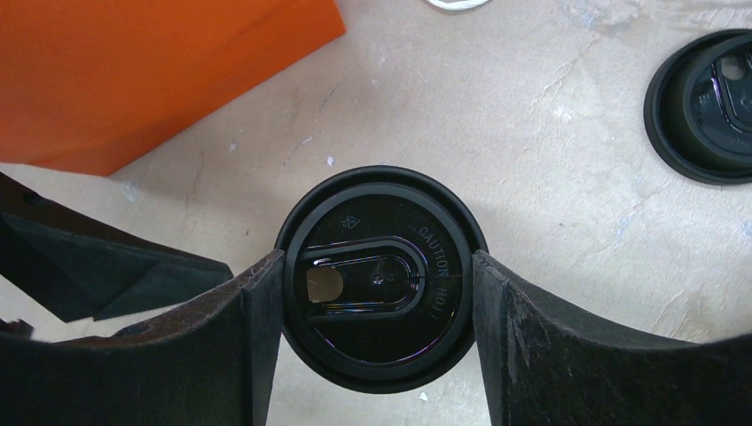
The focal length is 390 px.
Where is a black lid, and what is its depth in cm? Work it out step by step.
Location: (379, 239)
Endpoints: (360, 391), (392, 167)
Span in the image = √((392 - 360)² + (391 - 167)²) = 226 px
True span ≈ 8.5 cm
Depth = focal length × true span / span in the image = 390 × 8.5 / 226 = 14.7 cm
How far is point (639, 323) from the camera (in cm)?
23.0
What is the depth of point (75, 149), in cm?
23.6
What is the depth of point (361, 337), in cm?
14.0
